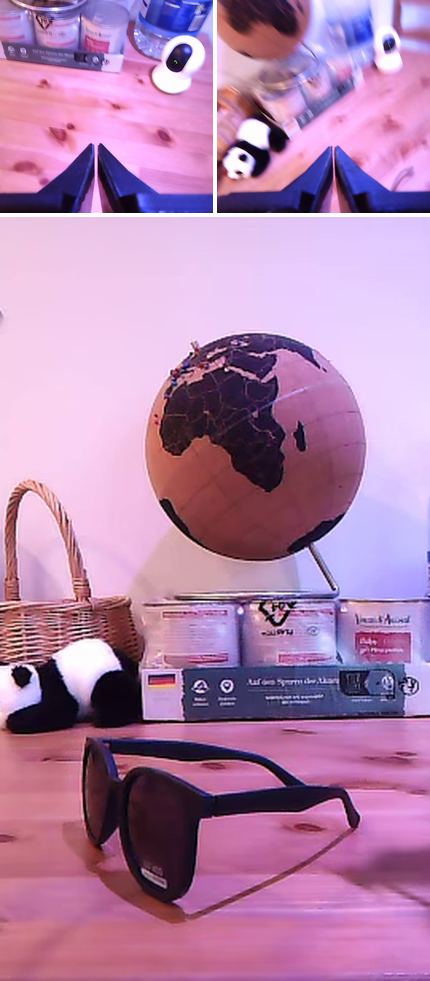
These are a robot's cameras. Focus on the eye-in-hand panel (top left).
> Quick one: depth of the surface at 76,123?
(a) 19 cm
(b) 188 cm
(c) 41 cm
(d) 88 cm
c
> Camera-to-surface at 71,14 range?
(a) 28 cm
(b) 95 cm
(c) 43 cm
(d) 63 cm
c
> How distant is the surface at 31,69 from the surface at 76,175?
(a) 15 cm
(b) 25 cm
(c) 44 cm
c
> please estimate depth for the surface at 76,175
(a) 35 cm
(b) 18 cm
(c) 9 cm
c
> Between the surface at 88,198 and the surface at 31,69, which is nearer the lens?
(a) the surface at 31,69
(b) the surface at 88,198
b
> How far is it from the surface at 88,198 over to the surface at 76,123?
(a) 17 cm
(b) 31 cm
b
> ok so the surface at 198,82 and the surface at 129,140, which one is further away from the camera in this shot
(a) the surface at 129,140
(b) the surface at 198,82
b
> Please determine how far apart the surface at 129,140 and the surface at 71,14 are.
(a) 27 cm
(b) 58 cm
a
